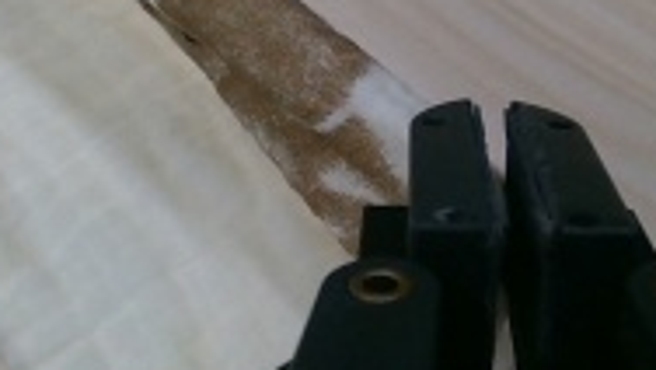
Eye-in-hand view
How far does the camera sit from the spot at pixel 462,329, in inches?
3 inches.
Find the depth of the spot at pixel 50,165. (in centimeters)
Its depth is about 17 centimeters.
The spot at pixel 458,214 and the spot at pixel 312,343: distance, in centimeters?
I'd say 2 centimeters.
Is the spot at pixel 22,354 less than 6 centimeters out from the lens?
no
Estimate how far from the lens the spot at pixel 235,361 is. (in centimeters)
15 centimeters, roughly.
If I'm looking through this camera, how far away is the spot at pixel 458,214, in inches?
It's 3 inches away.
